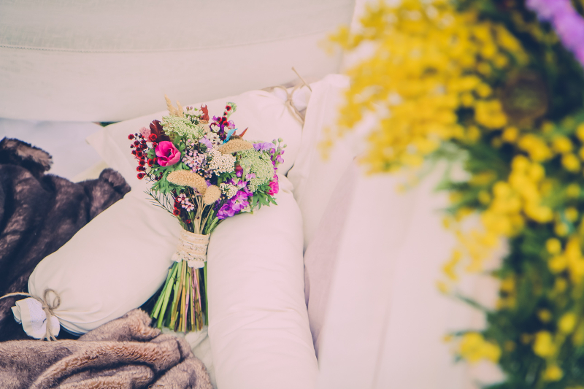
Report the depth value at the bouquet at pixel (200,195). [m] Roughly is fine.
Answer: 0.58
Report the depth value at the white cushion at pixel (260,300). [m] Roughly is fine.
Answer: 0.54
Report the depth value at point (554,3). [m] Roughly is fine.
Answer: 0.24
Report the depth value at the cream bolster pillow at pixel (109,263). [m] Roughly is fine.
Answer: 0.57
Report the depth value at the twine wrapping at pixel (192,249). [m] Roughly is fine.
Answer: 0.62
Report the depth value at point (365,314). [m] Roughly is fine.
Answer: 0.37
